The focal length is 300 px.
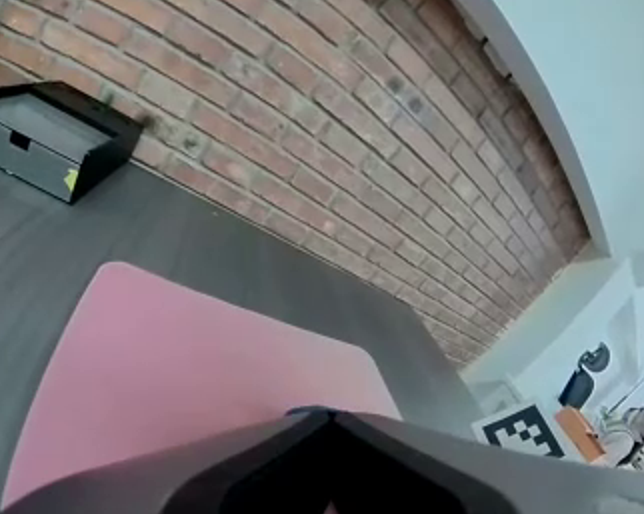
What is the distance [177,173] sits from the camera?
0.591 meters

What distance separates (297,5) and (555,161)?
2.906 feet

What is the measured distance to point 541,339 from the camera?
1.100 meters

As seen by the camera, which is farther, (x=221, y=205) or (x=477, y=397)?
(x=477, y=397)

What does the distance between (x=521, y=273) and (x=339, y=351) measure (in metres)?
0.953

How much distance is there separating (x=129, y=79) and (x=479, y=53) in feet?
2.513

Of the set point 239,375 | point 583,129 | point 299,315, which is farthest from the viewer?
point 583,129

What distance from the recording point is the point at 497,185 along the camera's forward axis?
2.665 feet

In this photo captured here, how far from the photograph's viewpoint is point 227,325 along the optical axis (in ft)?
1.195

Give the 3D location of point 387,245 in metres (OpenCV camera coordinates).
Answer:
(0.179, -0.034, 0.822)

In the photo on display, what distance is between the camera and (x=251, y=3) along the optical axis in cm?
46.7

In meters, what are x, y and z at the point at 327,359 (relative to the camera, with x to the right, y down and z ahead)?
(0.007, 0.153, 0.437)

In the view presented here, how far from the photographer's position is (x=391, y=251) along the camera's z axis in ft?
2.745

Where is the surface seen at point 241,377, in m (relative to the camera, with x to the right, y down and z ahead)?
(-0.089, 0.131, 0.309)

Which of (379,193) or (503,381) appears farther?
(503,381)

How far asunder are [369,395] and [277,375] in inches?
6.42

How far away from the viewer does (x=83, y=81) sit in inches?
17.66

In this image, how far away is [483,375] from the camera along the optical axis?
1229 millimetres

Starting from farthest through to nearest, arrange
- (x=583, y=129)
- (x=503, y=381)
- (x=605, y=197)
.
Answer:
(x=503, y=381), (x=605, y=197), (x=583, y=129)

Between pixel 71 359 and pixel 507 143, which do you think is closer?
pixel 71 359

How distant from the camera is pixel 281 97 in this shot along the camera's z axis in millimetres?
571

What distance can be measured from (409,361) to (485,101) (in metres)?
0.668

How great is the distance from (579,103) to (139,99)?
39.11 inches
